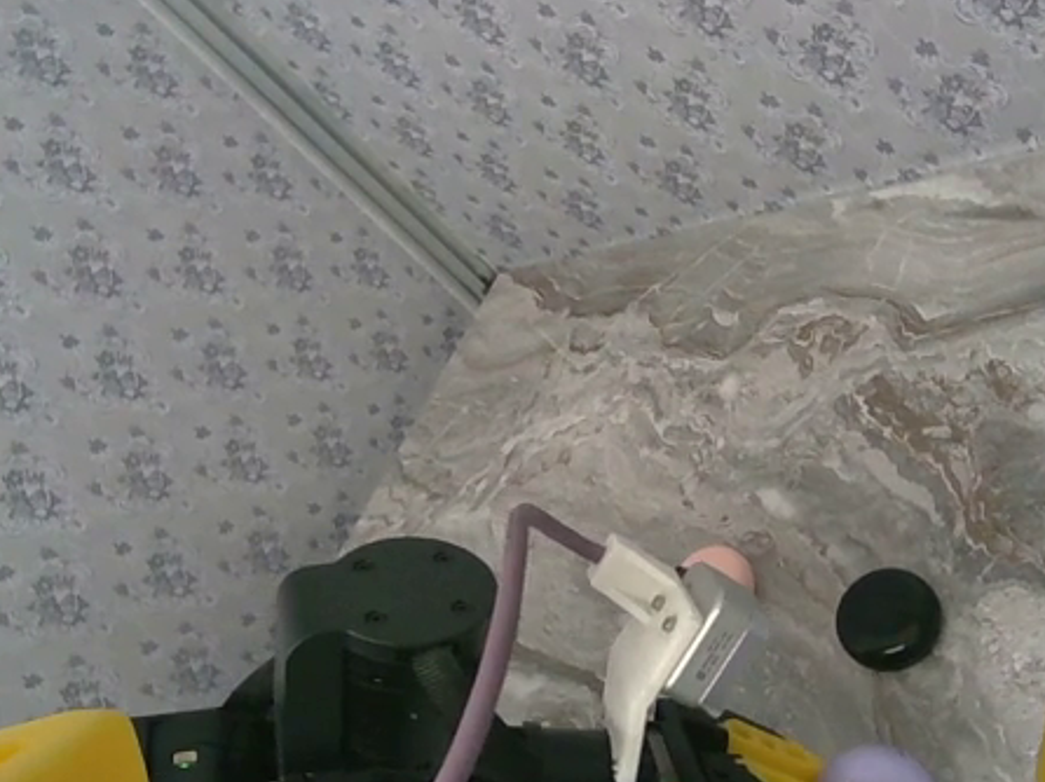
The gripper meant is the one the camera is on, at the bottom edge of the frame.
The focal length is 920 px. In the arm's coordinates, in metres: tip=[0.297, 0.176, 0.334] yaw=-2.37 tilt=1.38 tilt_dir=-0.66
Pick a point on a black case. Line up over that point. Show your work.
Black case: at (889, 616)
Where the gripper would land: below the image
Error right in the image: about -0.044 m
Error up in the image: about 0.207 m
Image right, in the arm's axes = (cos(yaw), sin(yaw)) = (cos(-2.37), sin(-2.37)) = (-0.717, -0.697)
Image up, in the arm's axes = (-sin(yaw), cos(yaw)) = (0.697, -0.717)
Move = error right * image right + error up * image up = -0.044 * (-0.717, -0.697) + 0.207 * (0.697, -0.717) = (0.176, -0.118) m
Target = tip + move = (0.297, 0.176) + (0.176, -0.118) = (0.473, 0.058) m
Distance to move = sqrt(0.176^2 + (-0.118)^2) = 0.212 m
Lined up already (within 0.02 m)? 0.212 >= 0.02, so no
